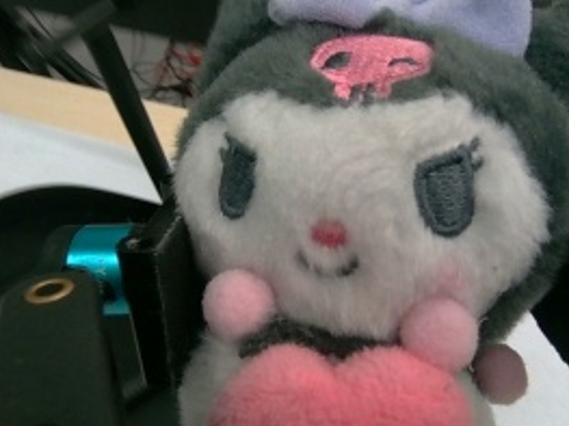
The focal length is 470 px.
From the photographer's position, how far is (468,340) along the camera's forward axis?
63 millimetres

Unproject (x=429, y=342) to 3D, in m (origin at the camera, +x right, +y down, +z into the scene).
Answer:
(0.020, 0.018, 0.063)

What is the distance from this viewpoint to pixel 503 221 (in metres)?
0.07

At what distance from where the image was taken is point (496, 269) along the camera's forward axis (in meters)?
0.07

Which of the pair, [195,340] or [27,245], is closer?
[195,340]

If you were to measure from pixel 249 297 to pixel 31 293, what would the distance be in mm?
32

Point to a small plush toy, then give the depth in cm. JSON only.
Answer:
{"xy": [375, 245], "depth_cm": 6.6}

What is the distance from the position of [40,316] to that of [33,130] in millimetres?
393

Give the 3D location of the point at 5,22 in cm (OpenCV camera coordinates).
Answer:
(-65.6, -45.0, 116.9)

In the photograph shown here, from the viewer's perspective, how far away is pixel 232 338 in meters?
0.07

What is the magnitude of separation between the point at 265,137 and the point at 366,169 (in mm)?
16

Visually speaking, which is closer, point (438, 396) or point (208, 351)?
point (438, 396)

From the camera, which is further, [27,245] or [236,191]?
[27,245]

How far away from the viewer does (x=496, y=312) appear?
0.242 ft

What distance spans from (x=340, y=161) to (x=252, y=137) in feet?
0.05

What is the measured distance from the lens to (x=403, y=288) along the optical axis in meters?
0.07

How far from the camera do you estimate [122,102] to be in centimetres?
21.7

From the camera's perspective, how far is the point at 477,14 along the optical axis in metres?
0.08
